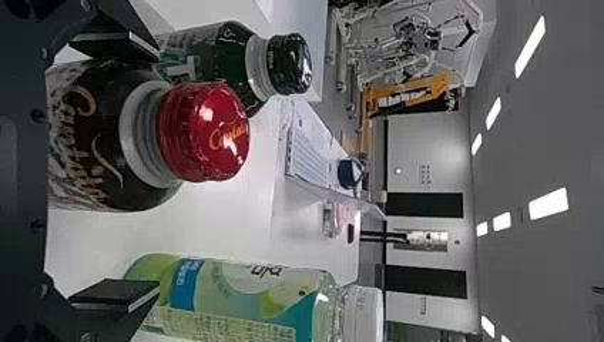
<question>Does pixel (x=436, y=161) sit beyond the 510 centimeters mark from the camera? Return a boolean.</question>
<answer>true</answer>
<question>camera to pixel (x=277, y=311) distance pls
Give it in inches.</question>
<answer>7.0 inches</answer>
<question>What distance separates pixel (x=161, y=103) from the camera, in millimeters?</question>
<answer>111 millimeters</answer>
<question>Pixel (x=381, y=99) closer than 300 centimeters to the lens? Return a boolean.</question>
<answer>false</answer>
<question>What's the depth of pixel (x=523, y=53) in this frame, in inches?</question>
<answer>181.2 inches</answer>
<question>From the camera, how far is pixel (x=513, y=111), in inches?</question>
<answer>198.5 inches</answer>
